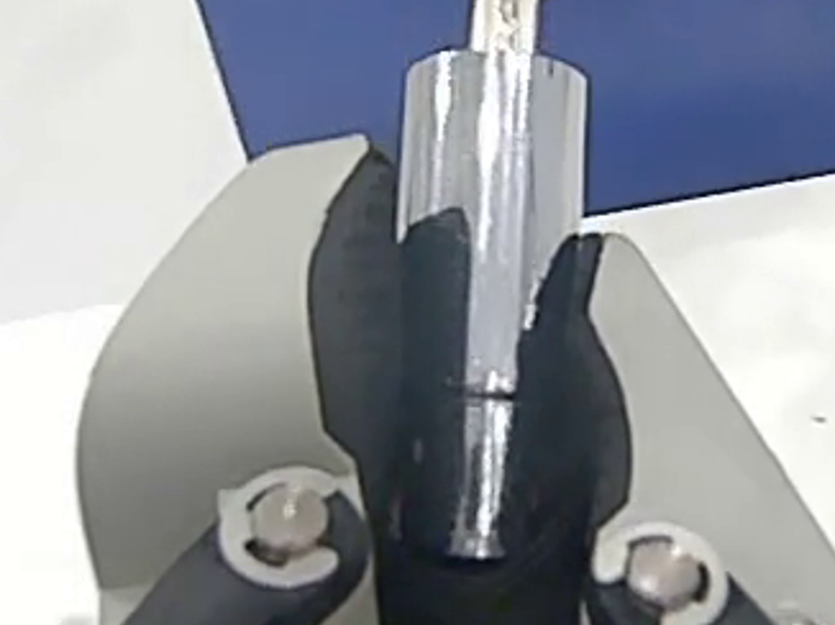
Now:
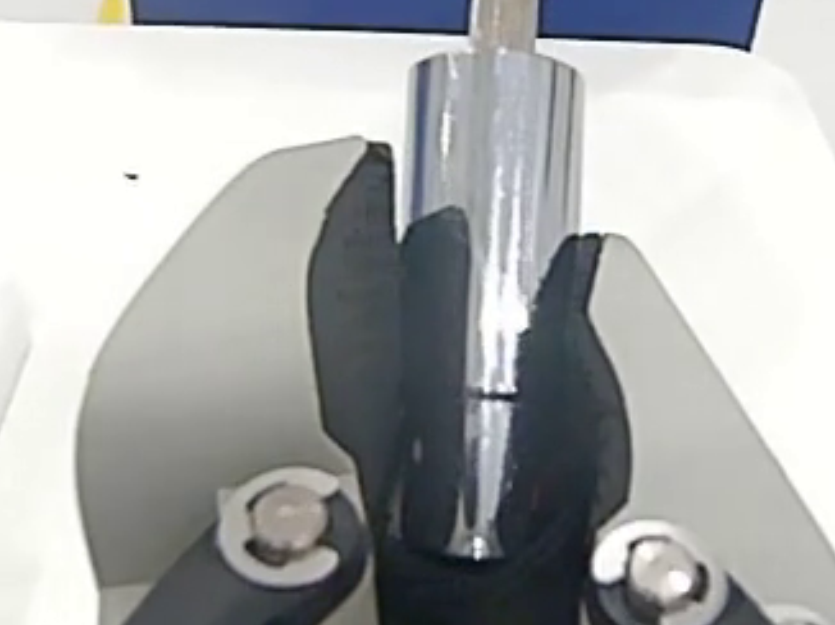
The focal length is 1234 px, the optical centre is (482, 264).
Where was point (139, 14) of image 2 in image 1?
hidden
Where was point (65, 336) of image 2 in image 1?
hidden
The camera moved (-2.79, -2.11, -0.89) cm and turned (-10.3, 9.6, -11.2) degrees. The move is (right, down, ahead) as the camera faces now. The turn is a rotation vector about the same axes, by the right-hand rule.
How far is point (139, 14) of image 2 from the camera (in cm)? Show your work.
Same point in image 1: hidden, so can't triangulate
Estimated depth ≈ 78.5 cm
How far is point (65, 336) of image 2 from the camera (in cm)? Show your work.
Same point in image 1: hidden, so can't triangulate
Estimated depth ≈ 51.3 cm
